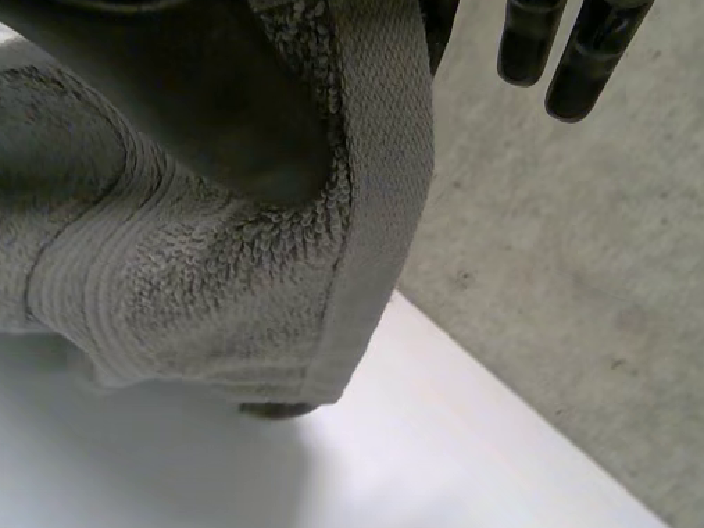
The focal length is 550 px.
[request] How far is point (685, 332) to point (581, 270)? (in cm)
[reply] About 12.1cm.
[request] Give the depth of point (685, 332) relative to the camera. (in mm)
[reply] About 572mm from the camera.
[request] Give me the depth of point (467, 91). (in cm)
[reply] It's about 69.2cm away.
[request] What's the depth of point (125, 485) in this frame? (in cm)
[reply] It's 34.6cm away.
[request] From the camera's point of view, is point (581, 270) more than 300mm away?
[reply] yes
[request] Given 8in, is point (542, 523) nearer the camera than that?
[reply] no
